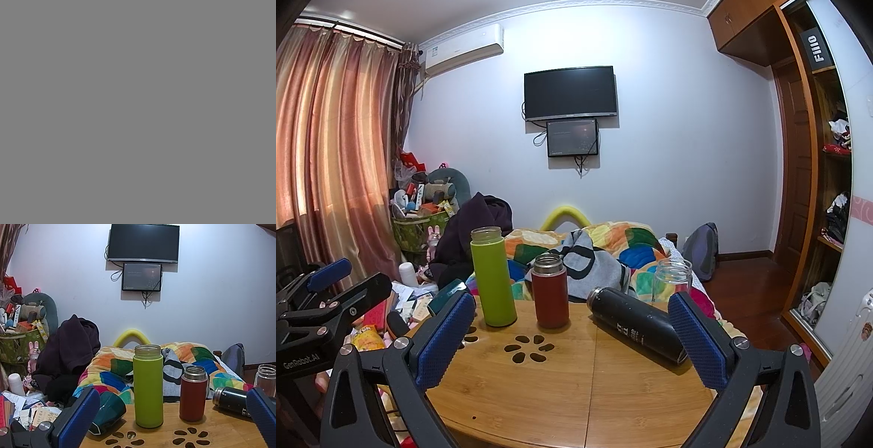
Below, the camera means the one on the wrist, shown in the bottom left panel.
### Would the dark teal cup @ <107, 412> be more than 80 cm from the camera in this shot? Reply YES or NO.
NO.

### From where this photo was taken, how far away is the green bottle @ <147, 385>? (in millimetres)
Roughly 341 mm.

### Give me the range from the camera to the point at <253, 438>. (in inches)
Roughly 10.4 in.

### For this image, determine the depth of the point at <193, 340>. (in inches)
Roughly 76.3 in.

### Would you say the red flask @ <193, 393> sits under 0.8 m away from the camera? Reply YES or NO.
YES.

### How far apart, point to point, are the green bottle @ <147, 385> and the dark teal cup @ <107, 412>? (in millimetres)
Roughly 103 mm.

